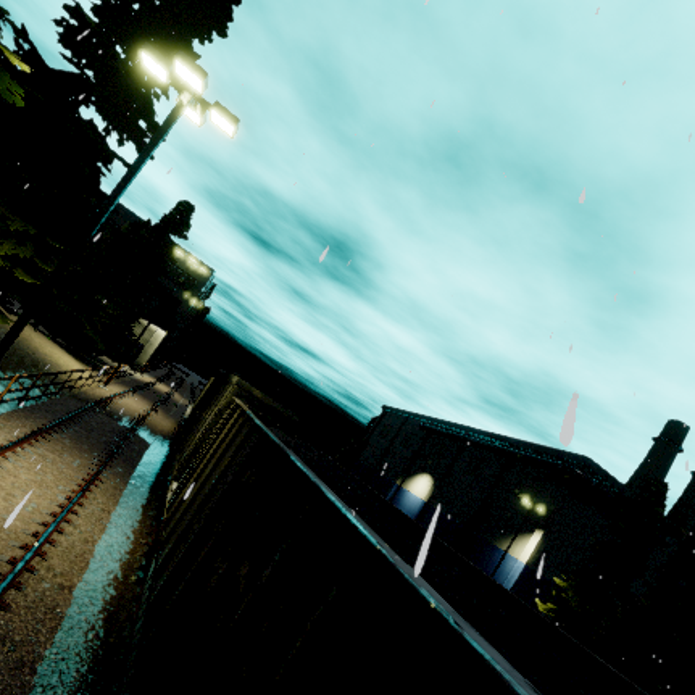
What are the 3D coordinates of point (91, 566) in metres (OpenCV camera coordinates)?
(-5.21, 4.56, 10.35)

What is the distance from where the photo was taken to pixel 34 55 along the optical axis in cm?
1795

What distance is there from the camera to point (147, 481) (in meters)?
18.5

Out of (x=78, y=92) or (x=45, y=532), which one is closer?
(x=45, y=532)

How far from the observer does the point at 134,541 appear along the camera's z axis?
41.3 feet

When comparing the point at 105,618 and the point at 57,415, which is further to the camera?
the point at 57,415

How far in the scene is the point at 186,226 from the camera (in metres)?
43.1

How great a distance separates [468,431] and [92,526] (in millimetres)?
54434

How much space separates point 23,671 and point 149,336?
54906 mm

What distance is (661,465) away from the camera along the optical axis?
178ft

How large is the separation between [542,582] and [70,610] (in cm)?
4390

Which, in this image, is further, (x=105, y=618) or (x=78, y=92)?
(x=78, y=92)

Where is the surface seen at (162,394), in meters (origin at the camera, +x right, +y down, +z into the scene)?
(-17.50, 4.87, 50.02)

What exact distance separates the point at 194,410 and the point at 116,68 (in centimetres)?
1334

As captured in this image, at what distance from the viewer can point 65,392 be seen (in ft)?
82.7

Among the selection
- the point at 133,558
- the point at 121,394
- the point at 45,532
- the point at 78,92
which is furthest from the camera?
the point at 121,394

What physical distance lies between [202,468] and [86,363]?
33.6 metres

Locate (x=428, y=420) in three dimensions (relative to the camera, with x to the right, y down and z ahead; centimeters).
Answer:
(1190, 1093, 7315)

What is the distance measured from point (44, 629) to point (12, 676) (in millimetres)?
1290

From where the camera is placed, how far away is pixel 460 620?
193 centimetres

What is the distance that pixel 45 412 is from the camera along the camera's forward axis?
769 inches

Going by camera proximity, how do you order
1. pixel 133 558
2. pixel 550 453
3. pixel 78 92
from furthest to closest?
pixel 550 453
pixel 78 92
pixel 133 558

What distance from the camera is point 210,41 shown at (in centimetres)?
2035
